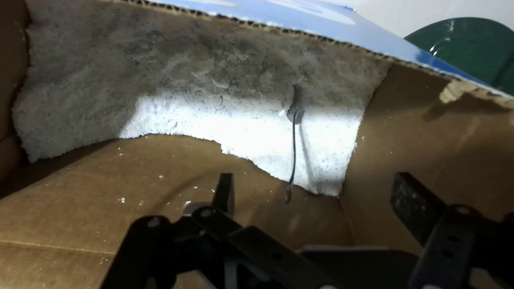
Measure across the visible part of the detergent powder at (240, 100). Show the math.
Real size ≈ 28.6 cm
Edges: (28, 76), (363, 114)
Size in pixels = √((363 − 28)² + (114 − 76)²) = 337 px
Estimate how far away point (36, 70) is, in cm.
24.1
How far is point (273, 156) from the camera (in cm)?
31.0
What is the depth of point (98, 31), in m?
0.261
